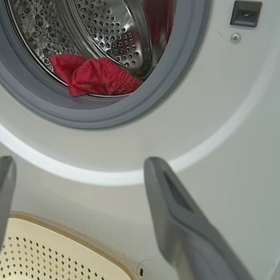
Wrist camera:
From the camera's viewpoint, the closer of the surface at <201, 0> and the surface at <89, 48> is the surface at <201, 0>.
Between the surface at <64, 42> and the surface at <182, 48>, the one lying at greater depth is the surface at <64, 42>.
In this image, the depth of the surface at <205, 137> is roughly 364 mm.
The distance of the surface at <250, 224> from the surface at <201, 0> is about 233 mm.
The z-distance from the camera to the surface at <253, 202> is 365 mm.
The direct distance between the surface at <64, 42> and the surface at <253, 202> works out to 521 mm.
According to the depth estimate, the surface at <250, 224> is 381 mm from the camera.
